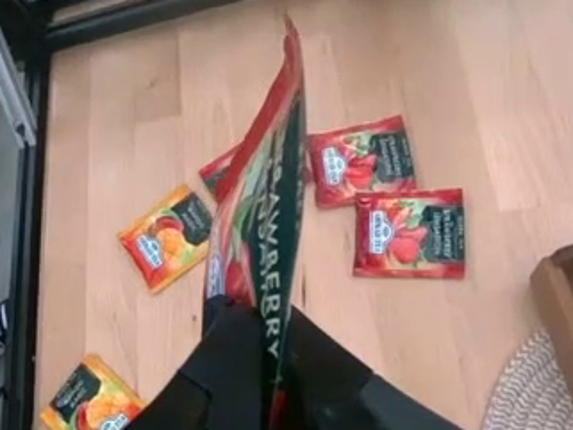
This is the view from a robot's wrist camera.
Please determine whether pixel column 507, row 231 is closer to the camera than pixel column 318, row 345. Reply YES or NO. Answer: NO
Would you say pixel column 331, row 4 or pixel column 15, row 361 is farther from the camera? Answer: Pixel column 331, row 4 is farther.
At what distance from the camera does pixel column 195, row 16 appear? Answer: I'd estimate 56.0 cm.
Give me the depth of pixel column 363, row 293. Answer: Looks like 43.5 cm.
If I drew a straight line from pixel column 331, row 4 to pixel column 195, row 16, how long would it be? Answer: It comes to 12.9 cm.
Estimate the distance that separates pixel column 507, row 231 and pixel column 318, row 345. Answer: I'd say 37.8 cm.
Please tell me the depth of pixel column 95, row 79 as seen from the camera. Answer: Estimated at 55.8 cm.
